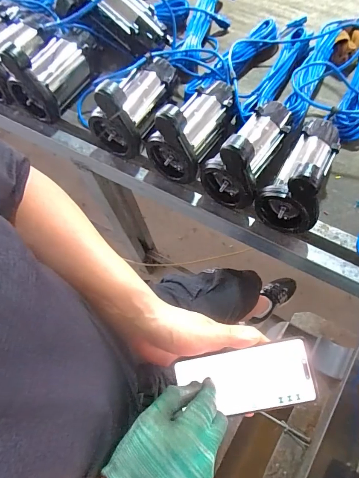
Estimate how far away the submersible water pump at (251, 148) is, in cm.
64.8
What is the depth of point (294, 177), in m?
0.569
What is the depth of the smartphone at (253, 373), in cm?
37.5
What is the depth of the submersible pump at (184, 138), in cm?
68.1
